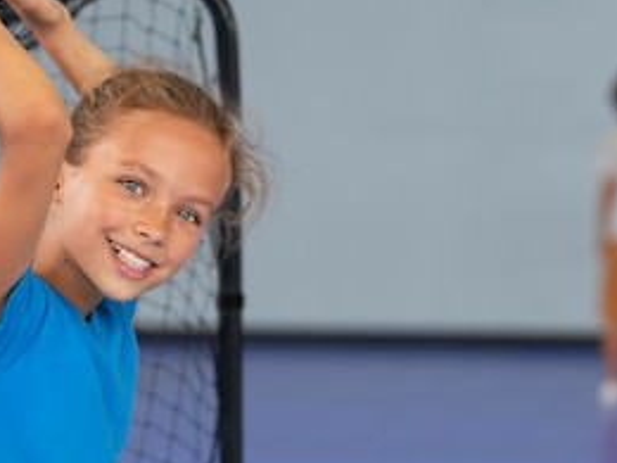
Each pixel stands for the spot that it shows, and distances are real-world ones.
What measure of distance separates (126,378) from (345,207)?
12253 mm

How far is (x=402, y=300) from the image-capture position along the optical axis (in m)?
15.4

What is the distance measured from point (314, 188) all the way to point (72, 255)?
12.4 meters

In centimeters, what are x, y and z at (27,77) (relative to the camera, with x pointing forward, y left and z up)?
(274, 35, 19)

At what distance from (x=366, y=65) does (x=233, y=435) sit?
10.8 metres

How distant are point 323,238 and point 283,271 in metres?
0.37

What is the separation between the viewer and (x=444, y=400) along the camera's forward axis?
42.2ft

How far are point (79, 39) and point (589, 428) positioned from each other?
27.8 ft

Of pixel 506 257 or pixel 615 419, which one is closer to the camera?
pixel 615 419

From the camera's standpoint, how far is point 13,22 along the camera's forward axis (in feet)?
13.2

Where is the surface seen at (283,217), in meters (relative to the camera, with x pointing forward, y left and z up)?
(15.42, 0.18, 0.10)

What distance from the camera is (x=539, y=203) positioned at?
15156mm

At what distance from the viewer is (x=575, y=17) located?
15034 mm

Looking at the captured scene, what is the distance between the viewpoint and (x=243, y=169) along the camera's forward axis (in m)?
3.23

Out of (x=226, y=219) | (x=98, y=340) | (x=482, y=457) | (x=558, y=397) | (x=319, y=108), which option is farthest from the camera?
(x=319, y=108)

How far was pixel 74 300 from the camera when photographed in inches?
120

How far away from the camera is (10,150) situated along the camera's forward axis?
8.96ft

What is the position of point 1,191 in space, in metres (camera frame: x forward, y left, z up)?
(2.74, 0.38, 0.05)

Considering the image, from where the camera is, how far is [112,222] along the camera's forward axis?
3002 mm

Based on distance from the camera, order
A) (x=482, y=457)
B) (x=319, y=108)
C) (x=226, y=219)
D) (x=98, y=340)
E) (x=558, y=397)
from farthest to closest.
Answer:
1. (x=319, y=108)
2. (x=558, y=397)
3. (x=482, y=457)
4. (x=226, y=219)
5. (x=98, y=340)

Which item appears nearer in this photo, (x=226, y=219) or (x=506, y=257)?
(x=226, y=219)

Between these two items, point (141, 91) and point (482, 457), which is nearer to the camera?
point (141, 91)

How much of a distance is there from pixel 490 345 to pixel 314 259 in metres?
1.38
